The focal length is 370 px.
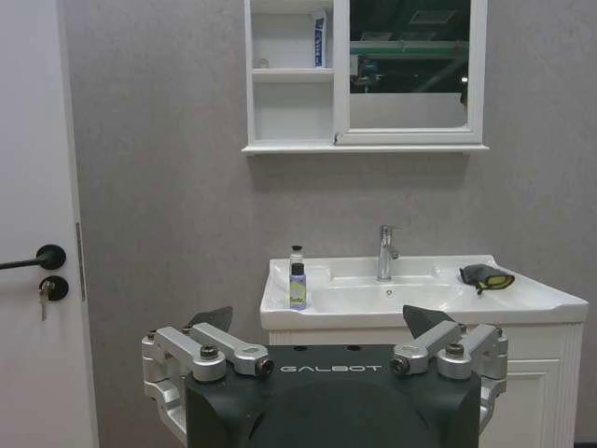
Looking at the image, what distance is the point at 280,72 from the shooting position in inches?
45.48

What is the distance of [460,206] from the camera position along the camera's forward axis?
4.294 feet

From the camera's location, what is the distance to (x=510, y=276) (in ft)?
3.759

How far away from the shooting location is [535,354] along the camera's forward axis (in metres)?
0.896

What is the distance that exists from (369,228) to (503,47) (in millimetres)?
768

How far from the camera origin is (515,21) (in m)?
1.235

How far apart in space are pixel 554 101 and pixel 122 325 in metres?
1.739

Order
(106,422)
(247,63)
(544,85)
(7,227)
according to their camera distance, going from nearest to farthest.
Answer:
(7,227)
(247,63)
(544,85)
(106,422)

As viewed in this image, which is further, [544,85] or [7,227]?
[544,85]

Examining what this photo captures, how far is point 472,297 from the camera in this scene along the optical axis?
112.1 cm

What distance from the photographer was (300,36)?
1.220 m

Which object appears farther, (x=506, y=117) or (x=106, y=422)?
(x=106, y=422)

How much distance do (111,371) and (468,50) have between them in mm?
1676

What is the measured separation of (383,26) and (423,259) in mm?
787

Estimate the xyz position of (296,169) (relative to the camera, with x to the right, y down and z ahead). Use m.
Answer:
(-0.015, -0.206, 1.278)

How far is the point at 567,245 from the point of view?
1.337 metres

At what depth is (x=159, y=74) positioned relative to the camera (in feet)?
4.049

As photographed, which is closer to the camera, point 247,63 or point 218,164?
point 247,63

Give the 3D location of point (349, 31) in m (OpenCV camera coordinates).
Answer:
(0.152, -0.615, 1.137)

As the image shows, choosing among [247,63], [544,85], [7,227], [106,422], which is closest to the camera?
[7,227]

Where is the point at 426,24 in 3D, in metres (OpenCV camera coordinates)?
(0.402, -0.648, 1.156)

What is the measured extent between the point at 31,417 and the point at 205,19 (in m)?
1.223

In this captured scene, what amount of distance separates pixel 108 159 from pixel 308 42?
79.2 cm
